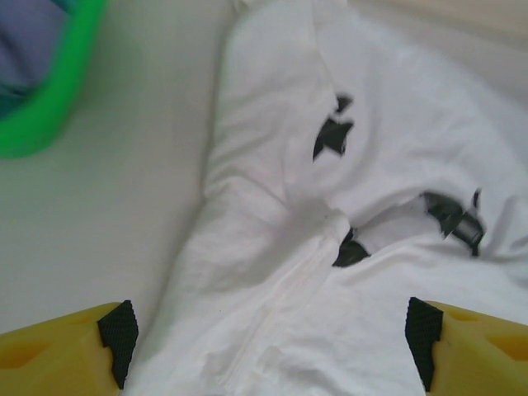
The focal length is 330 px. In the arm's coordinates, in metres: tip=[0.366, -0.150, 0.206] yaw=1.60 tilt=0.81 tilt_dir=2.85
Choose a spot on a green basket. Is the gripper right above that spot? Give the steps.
Green basket: at (49, 107)
Going straight down, the gripper lands at: (198, 308)
Gap right in the picture ~ -0.101 m
Gap up in the picture ~ 0.112 m
Picture right, in the arm's axes = (cos(yaw), sin(yaw)) = (cos(1.60), sin(1.60)) = (-0.029, 1.000)
Picture up, in the arm's axes = (-sin(yaw), cos(yaw)) = (-1.000, -0.029)
Move = gap right * picture right + gap up * picture up = -0.101 * (-0.029, 1.000) + 0.112 * (-1.000, -0.029) = (-0.109, -0.104) m
Goal = tip + move = (0.366, -0.150) + (-0.109, -0.104) = (0.257, -0.254) m
Length of the move = sqrt((-0.109)**2 + (-0.104)**2) = 0.151 m
Lined up (within 0.02 m)? 0.151 >= 0.02, so no
